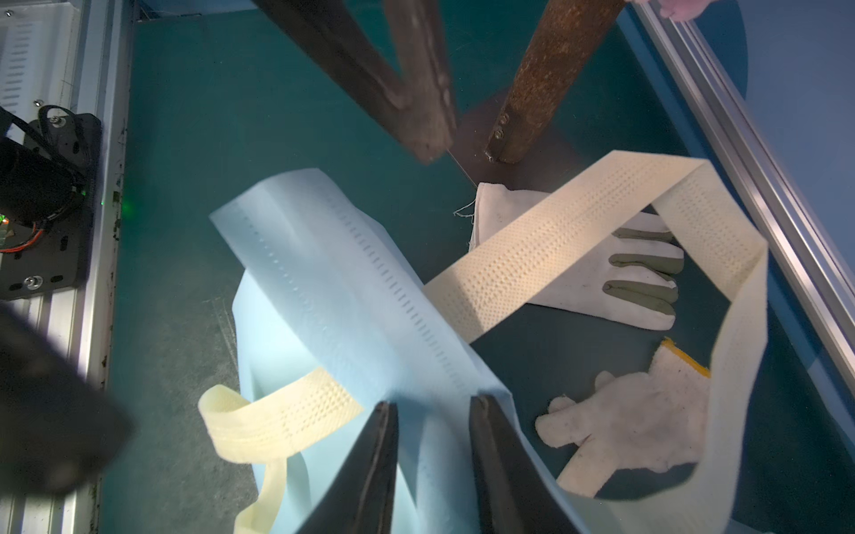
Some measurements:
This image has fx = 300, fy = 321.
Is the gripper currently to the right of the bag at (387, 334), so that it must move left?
Yes
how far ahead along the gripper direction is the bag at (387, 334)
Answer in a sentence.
Depth-wise, along the approach, the bag at (387, 334) lies in front of the fingers by 0.3 inches.
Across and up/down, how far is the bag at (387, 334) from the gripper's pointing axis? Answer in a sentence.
The sideways and vertical offset from the gripper's axis to the bag at (387, 334) is 0.5 inches left and 1.0 inches up.
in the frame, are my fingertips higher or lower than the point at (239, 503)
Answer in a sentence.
The fingertips are higher in the frame.
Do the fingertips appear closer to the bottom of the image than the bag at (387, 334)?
Yes.
